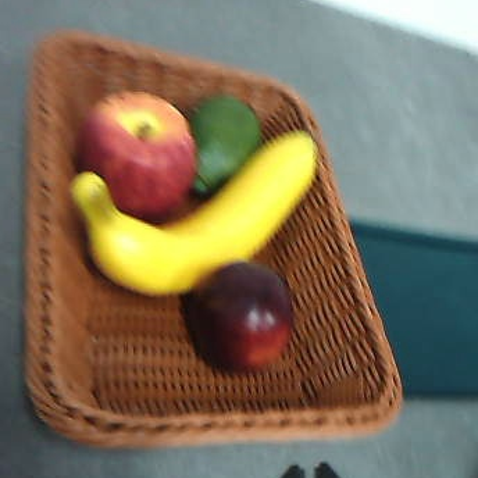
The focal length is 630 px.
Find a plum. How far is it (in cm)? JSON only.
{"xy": [245, 313], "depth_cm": 34.0}
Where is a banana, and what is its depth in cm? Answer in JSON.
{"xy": [203, 227], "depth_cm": 37.9}
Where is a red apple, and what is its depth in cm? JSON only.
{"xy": [132, 150], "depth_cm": 35.7}
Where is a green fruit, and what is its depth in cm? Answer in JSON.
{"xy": [225, 136], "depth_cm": 41.6}
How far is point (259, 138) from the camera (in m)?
0.437
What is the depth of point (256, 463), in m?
0.366
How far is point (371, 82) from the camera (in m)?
0.666
